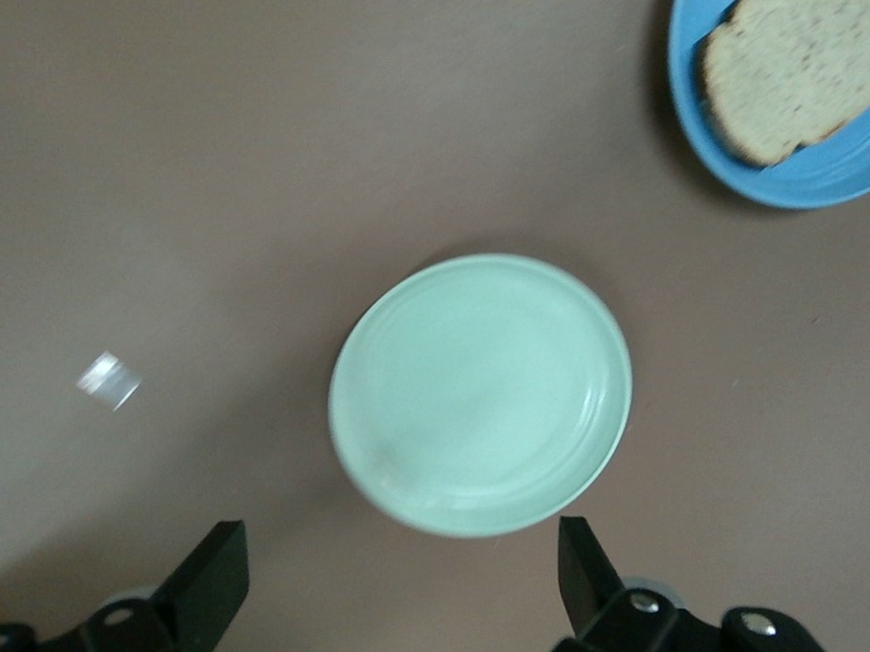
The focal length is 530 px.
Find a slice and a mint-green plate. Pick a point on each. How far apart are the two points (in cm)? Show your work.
Slice: at (783, 67), depth ≈ 30.9 cm
Mint-green plate: at (481, 387), depth ≈ 36.2 cm
Difference across the image ≈ 26.2 cm
Depth difference = 36.2 - 30.9 = 5.3 cm
Total distance = √(difference across the image² + depth difference²) = √(26.2² + 5.3²) = 26.7 cm
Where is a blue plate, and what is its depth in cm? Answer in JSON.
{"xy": [829, 173], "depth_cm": 33.5}
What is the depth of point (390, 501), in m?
0.37
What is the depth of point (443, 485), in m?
0.38
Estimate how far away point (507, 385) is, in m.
0.36
